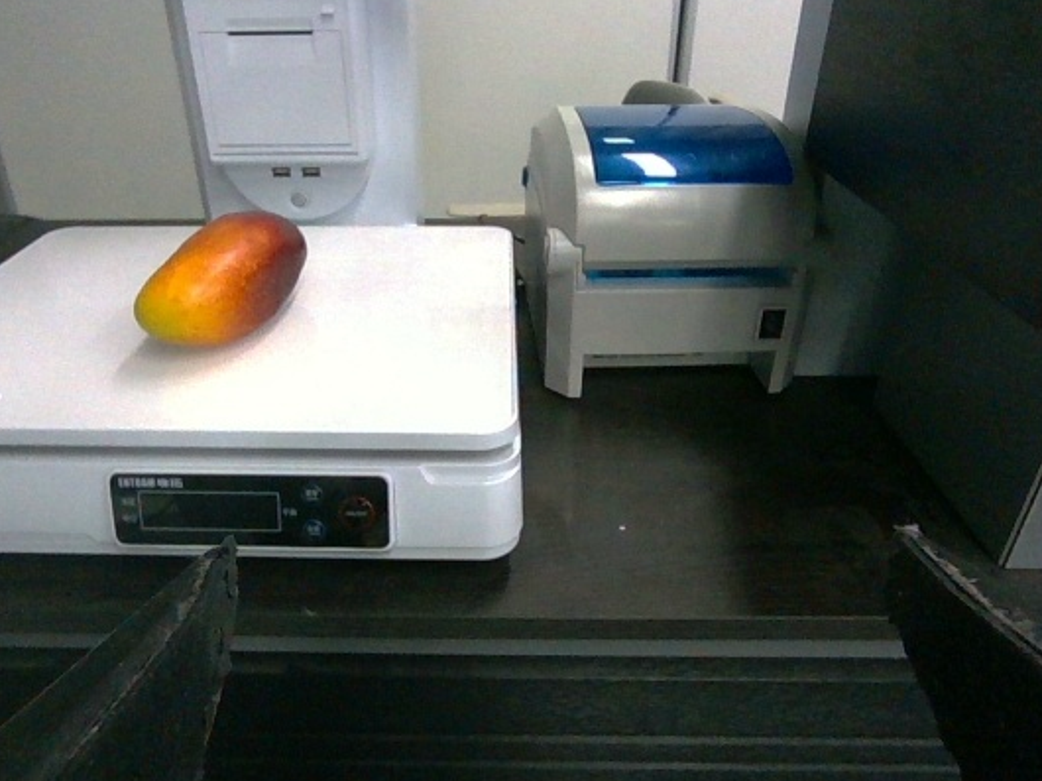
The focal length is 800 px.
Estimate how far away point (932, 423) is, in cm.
47.0
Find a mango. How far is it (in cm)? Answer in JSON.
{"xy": [223, 280], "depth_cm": 40.7}
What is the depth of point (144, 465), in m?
0.366
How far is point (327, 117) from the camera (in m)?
0.600
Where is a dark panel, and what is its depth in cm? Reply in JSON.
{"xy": [976, 195], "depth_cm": 32.0}
